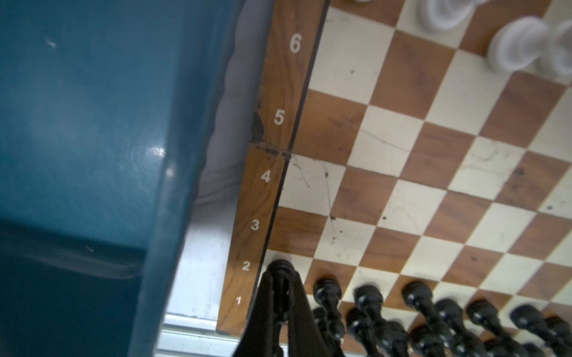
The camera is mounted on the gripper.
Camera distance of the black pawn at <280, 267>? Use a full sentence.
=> Measured from the camera, the black pawn at <280, 267> is 10.5cm away.
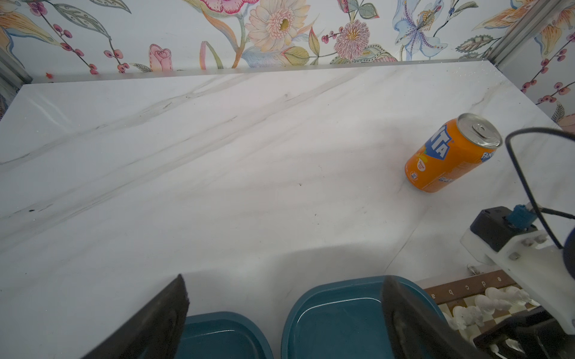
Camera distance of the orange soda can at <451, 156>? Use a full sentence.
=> Measured from the camera, the orange soda can at <451, 156> is 26.8cm away.
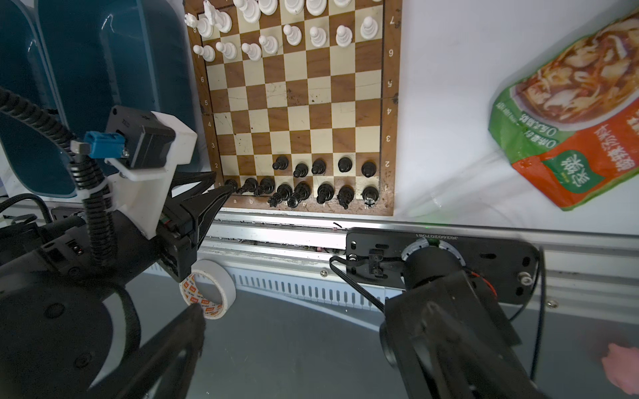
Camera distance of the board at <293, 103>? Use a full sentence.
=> Measured from the camera, the board at <293, 103> is 25.2cm away.
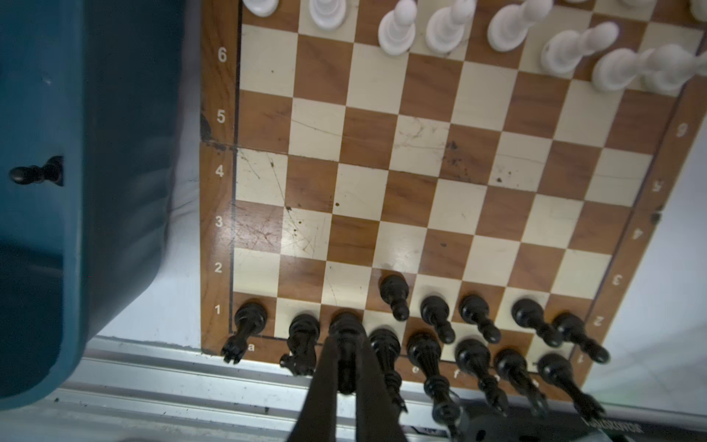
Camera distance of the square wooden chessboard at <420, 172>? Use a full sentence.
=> Measured from the camera, the square wooden chessboard at <420, 172> is 12.5cm away.
